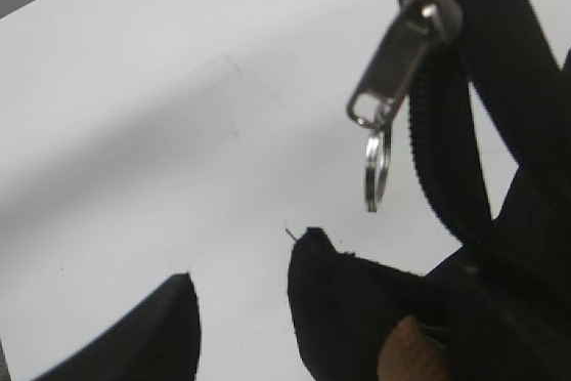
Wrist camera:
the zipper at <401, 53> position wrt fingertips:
1 centimeter to the right, 6 centimeters up, 1 centimeter back
